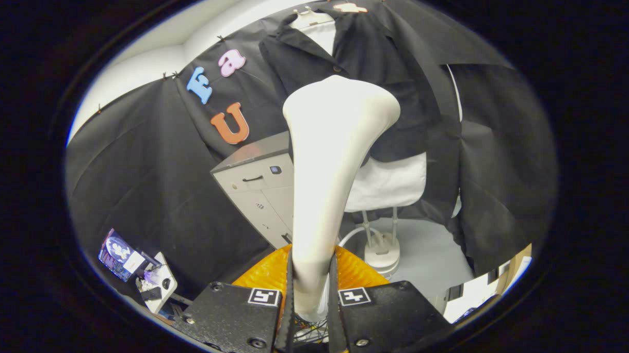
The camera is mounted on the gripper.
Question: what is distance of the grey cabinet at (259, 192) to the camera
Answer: ~28.0 inches

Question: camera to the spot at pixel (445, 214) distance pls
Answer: ~37.1 inches

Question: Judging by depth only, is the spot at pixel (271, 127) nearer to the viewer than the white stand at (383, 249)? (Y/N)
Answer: N

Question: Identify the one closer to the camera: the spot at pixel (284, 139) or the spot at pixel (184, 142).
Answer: the spot at pixel (284, 139)

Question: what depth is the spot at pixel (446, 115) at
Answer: ~25.3 inches

